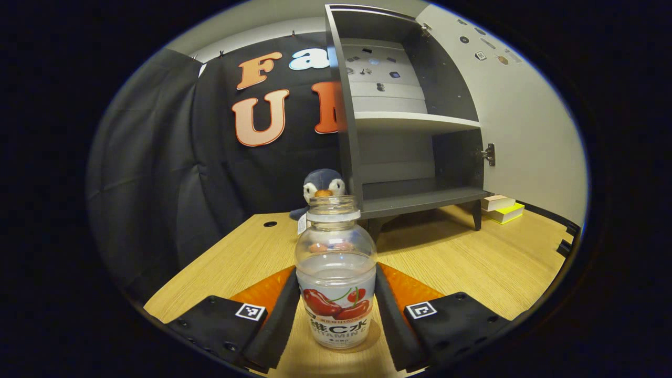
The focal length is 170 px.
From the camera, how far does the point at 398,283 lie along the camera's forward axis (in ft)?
0.32

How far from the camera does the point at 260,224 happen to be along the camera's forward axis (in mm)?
671

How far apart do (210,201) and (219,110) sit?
596mm

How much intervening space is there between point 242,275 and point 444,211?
0.70m

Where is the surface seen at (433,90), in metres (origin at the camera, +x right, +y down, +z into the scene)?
(0.363, -0.440, 0.458)

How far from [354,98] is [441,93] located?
334 millimetres

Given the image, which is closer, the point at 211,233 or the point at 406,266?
the point at 406,266

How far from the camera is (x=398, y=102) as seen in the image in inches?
21.66

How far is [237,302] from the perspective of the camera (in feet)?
0.21

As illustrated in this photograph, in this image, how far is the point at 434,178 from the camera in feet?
1.87

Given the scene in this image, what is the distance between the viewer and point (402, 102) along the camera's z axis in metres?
0.55

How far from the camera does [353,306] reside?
0.10 m

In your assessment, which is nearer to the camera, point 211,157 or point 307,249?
point 307,249

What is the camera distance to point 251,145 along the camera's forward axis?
74.2 cm

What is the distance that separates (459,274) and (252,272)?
1.515 ft

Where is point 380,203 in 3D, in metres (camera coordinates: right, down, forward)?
(0.092, 0.029, 0.368)

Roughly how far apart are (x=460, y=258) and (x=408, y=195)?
22.6 centimetres

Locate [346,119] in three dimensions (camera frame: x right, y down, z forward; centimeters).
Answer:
(1.4, -15.0, 28.7)

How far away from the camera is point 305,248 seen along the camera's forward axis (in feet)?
0.36

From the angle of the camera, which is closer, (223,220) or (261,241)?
(261,241)

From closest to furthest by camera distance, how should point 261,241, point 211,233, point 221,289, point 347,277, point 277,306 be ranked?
point 277,306, point 347,277, point 221,289, point 261,241, point 211,233

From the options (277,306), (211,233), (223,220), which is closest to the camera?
(277,306)

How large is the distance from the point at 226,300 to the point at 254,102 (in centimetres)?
94.8
